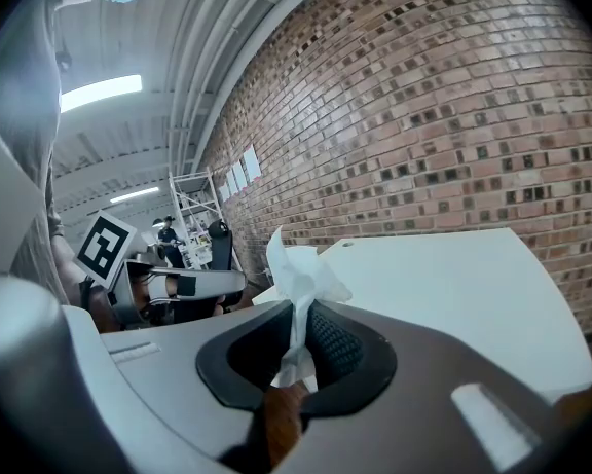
How far is it from point x=256, y=221 over to point x=230, y=264 in inches? Digits only. 20.2
Figure out whether point x=439, y=223 or the tissue at pixel x=299, y=278 is nearer the camera. tissue at pixel x=299, y=278
How far from the camera would you say point x=357, y=271 is in inches? Digits only. 19.6
